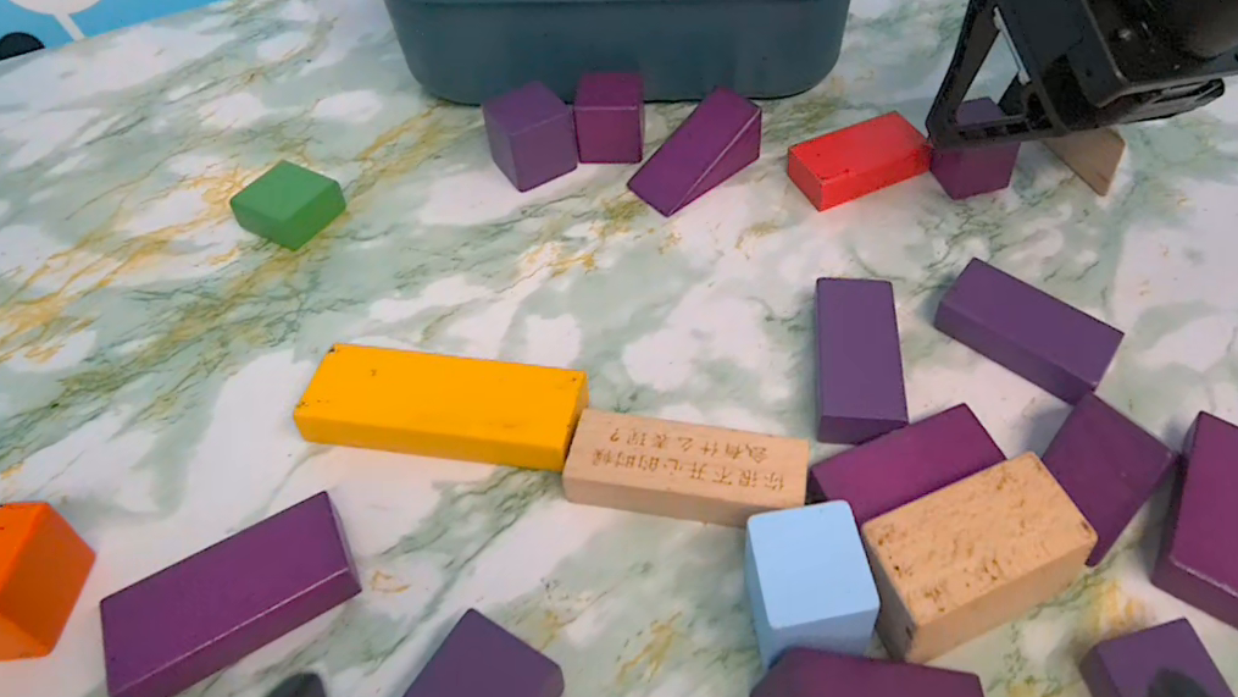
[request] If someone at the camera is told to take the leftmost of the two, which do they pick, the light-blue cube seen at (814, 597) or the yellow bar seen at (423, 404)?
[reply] the yellow bar
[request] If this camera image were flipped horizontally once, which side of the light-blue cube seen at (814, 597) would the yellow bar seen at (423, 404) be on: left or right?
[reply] right
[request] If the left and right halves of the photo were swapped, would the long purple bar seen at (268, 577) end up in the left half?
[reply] no
